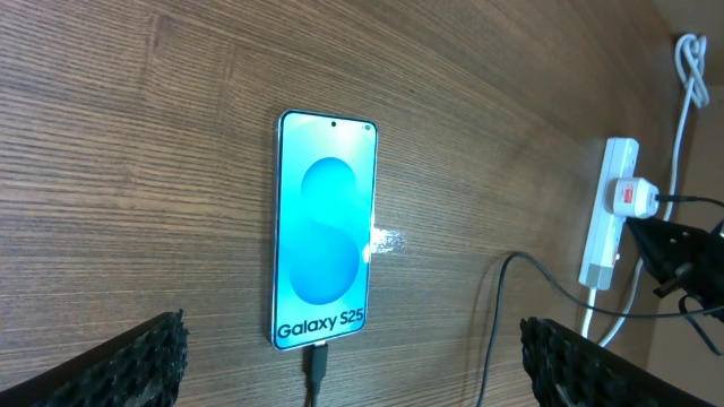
Which way and how far, horizontally and vertically, to line the fingers up with the phone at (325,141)? A rough figure will do. Reply in plain English.
Answer: The in-plane displacement between the gripper axis and the phone amounts to 22 millimeters to the left and 8 millimeters up.
What forward advance puts the fingertips level with the phone? A rough figure will do. Reply in plain English.
Answer: In the gripper's forward direction, the gap from the tips to the phone measures 147 millimeters.
